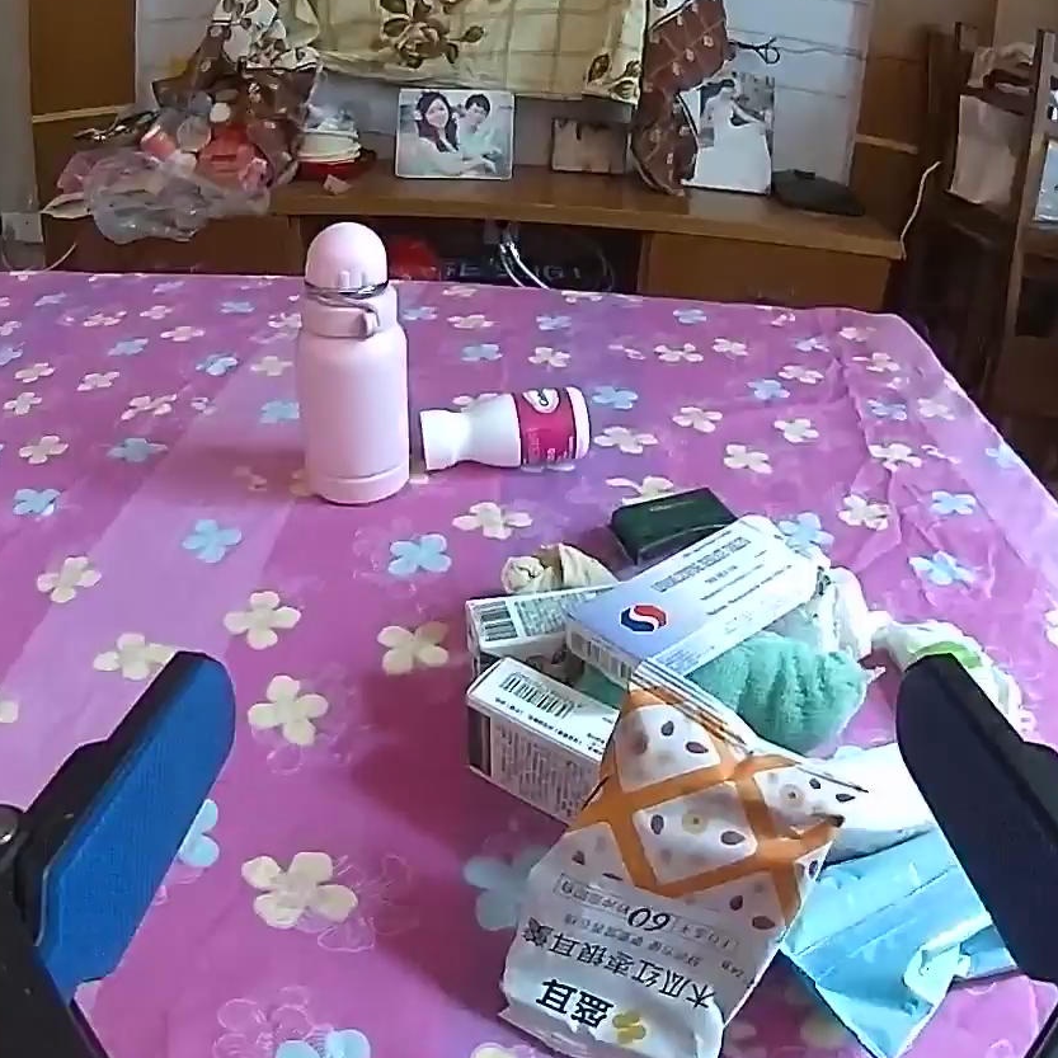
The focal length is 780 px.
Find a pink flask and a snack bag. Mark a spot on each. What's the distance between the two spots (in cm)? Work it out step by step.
Pink flask: pixel (346, 370), depth ~ 43.2 cm
Snack bag: pixel (657, 915), depth ~ 21.0 cm
Offset across the image ~ 24.2 cm
Depth offset = 43.2 - 21.0 = 22.2 cm
Total distance = sqrt(offset across the image**2 + depth offset**2) = sqrt(24.2**2 + 22.2**2) = 32.8 cm
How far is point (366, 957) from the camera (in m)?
0.227
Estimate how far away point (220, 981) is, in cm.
20.7
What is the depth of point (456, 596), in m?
0.410
